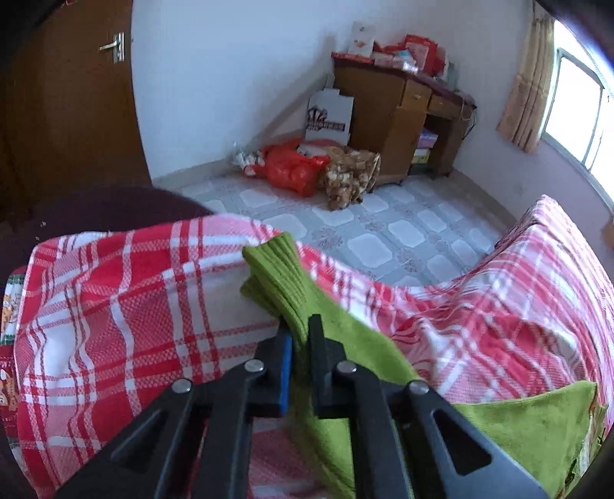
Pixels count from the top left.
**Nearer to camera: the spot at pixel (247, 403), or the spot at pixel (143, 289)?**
Closer: the spot at pixel (247, 403)

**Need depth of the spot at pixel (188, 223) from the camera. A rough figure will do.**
About 0.18 m from the camera.

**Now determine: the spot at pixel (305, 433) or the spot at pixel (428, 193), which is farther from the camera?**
the spot at pixel (428, 193)

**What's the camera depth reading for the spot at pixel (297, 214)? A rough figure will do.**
1.20 m.

